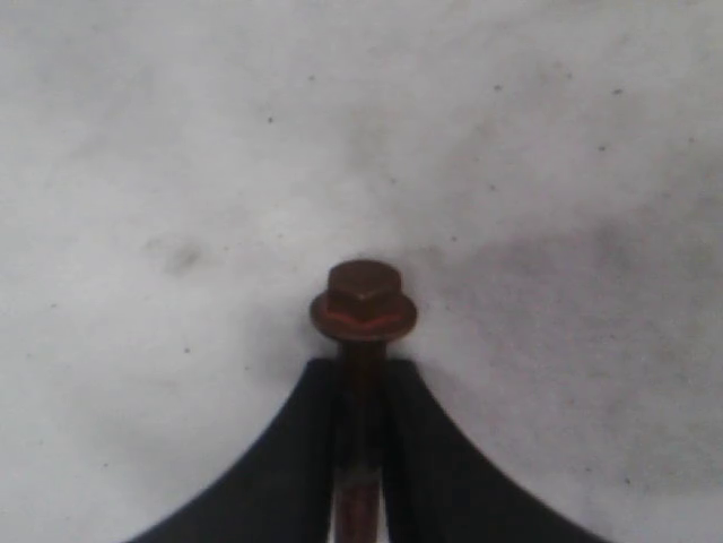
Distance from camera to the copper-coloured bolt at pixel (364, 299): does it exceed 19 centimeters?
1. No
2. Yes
1. No

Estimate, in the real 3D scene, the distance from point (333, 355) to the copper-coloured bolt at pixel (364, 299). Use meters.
0.027 meters

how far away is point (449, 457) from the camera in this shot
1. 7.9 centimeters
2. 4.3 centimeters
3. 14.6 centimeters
1. 7.9 centimeters

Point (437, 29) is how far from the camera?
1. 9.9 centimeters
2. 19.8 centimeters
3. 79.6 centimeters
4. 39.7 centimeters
1. 9.9 centimeters

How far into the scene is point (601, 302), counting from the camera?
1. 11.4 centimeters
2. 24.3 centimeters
1. 11.4 centimeters

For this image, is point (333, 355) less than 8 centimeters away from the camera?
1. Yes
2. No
2. No

